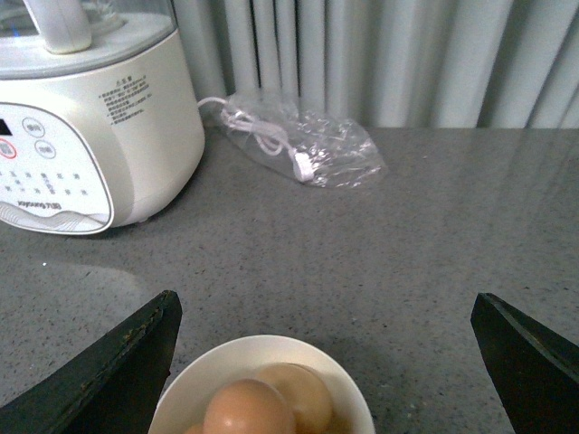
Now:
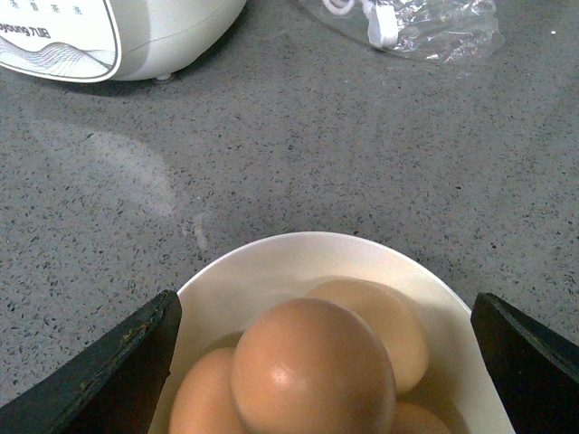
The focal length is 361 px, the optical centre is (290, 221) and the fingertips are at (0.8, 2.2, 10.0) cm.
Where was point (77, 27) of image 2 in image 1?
[82, 201]
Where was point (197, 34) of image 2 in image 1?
[168, 190]
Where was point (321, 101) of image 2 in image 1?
[262, 228]
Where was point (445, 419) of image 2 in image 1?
out of view
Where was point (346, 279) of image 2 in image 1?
[278, 365]
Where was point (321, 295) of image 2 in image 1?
[261, 375]
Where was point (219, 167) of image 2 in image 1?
[189, 289]
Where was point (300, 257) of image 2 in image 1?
[248, 353]
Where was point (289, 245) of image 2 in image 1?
[240, 348]
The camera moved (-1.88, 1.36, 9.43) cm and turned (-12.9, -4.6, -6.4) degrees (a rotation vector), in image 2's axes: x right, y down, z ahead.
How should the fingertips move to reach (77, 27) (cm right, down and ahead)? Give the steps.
In image 1: (82, 201)
Lens distortion: small
With the camera's turn undone = (82, 201) rotated by (12.9, 4.6, 6.4) degrees = (119, 98)
Parallax in y = 98 − 27 = 71 px
Pixels from centre = 98 − 221 = -123 px
Depth = (focal length × move down − pixels from centre × move ahead) / parallax = (361 × 1.36 − (-123) × 9.43) / 71 = (490.96 − (-1159.89)) / 71 = 1650.85 / 71 = 23.3 cm
Right of the camera ≈ -14.0 cm
Down from the camera ≈ -12.7 cm
Offset = (right, down, depth) − fingertips = (-14.0, -12.7, 23.3) − (0.8, 2.2, 10.0) = (-14.8, -14.9, 13.3) cm
Between the fingers? no
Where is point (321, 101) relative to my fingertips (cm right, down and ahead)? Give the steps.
In image 1: (262, 228)
Lens distortion: small
With the camera's turn undone = (262, 228) rotated by (12.9, 4.6, 6.4) degrees = (295, 144)
Parallax in y = 144 − 101 = 43 px
Pixels from centre = 144 − 221 = -77 px
Depth = (focal length × move down − pixels from centre × move ahead) / parallax = (361 × 1.36 − (-77) × 9.43) / 43 = (490.96 − (-726.11)) / 43 = 1217.07 / 43 = 28.3 cm
Right of the camera = (x − centre x) × depth / focal length = (321 − 290) × 28.3 / 361 = 2.4 cm
Down from the camera = (y − centre y) × depth / focal length = (101 − 221) × 28.3 / 361 = -9.4 cm
Offset = (right, down, depth) − fingertips = (2.4, -9.4, 28.3) − (0.8, 2.2, 10.0) = (1.6, -11.6, 18.3) cm
Between the fingers? no
